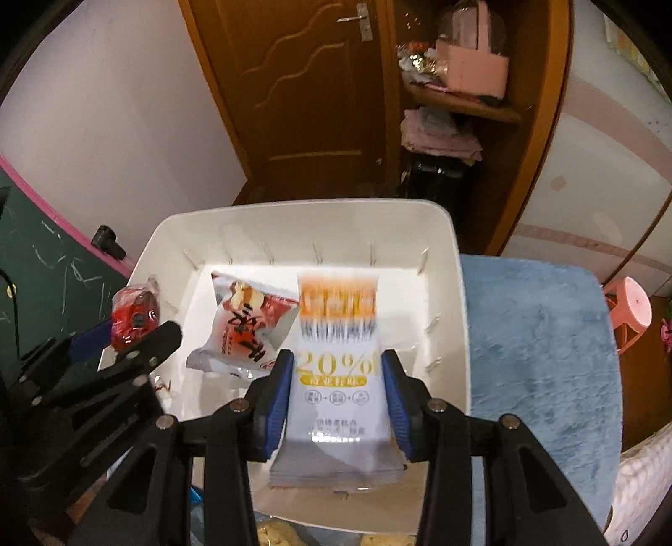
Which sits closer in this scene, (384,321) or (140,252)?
(384,321)

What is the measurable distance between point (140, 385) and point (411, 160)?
1008mm

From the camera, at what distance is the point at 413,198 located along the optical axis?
0.98 metres

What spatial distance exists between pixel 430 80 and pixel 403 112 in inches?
17.78

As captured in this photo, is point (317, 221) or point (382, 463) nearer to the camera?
point (382, 463)

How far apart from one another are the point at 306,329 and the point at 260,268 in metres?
0.21

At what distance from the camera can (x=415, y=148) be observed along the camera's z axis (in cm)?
77.4

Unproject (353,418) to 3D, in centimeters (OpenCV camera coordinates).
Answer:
(0.7, 5.4, 9.8)

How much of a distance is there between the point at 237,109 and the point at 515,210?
4.431ft

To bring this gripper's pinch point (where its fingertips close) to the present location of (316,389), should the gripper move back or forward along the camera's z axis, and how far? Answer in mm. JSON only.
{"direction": "back", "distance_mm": 25}

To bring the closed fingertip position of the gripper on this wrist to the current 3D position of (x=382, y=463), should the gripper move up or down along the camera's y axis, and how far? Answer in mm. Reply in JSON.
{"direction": "down", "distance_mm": 37}

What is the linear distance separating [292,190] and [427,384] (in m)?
1.44

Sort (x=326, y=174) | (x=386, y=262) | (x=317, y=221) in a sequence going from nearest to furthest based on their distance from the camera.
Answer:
(x=317, y=221) < (x=386, y=262) < (x=326, y=174)

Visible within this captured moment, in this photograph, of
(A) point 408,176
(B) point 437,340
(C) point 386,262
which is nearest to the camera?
(B) point 437,340

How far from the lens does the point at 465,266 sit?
265 millimetres

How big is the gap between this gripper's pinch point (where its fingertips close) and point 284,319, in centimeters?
9.0

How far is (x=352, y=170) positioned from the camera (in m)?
1.34

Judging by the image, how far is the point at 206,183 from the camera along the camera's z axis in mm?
1096

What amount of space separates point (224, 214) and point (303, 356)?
0.20m

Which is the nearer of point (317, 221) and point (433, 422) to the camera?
point (433, 422)

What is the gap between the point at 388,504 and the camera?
0.13 metres

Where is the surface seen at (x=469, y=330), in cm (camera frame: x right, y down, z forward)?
(13.2, 4.1, 23.0)

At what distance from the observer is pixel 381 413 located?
99 millimetres

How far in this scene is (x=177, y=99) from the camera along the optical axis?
0.73m

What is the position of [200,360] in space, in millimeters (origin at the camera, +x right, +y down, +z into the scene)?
(-117, 62, 194)

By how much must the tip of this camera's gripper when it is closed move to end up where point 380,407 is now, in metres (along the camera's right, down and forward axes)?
(0.018, 0.014, -0.029)

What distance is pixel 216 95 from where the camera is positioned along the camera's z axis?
940 millimetres
